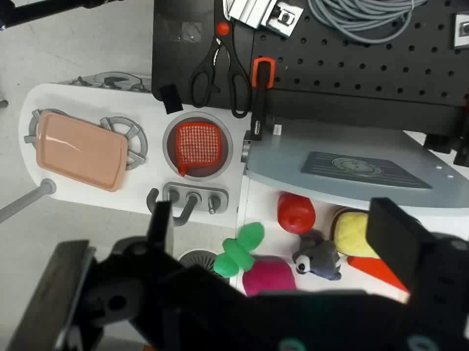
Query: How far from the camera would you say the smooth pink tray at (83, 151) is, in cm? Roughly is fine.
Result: ~83cm
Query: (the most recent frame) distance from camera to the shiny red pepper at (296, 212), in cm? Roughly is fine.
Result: ~37cm
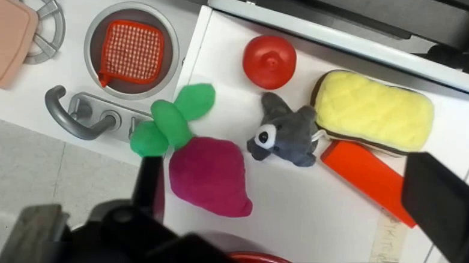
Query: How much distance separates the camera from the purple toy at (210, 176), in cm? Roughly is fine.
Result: ~34cm
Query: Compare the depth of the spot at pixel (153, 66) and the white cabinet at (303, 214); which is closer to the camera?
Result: The white cabinet at (303, 214)
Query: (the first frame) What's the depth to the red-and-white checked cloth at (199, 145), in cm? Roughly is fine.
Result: ~85cm
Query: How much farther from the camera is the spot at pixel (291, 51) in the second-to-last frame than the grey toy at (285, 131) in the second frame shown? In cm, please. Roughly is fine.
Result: 15cm
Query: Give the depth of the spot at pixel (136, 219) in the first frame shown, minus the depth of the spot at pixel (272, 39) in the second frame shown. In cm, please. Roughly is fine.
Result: 113cm
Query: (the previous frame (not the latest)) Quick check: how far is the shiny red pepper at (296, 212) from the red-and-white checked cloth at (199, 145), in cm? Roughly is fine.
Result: ~51cm
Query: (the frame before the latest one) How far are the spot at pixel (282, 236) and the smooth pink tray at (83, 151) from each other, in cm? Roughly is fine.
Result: ~59cm
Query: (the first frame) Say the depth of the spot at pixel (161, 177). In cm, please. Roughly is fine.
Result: ~85cm
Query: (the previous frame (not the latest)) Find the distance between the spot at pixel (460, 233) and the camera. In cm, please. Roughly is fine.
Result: ~40cm
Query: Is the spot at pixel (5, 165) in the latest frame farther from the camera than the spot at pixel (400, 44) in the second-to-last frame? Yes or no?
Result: Yes
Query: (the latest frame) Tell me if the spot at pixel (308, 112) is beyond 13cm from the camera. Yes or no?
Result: Yes
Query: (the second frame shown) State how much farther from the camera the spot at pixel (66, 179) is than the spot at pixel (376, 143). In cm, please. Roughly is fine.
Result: ~95cm
